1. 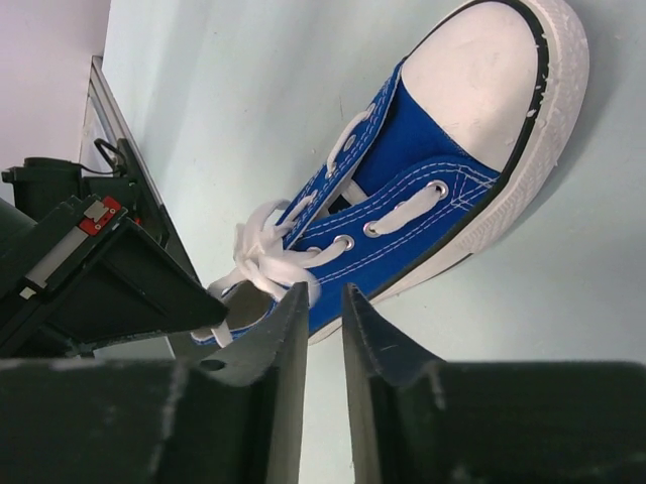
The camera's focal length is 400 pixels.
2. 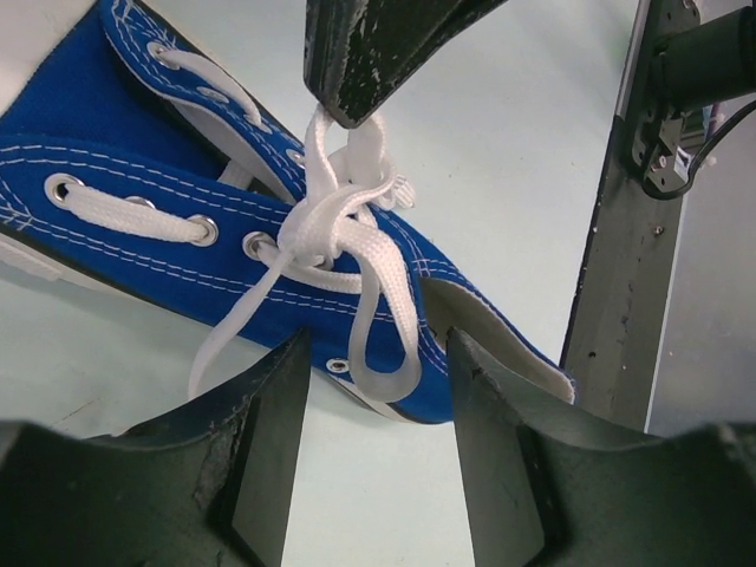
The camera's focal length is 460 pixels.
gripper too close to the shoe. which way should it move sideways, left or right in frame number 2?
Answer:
Right
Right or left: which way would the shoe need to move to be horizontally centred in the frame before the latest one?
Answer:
Left
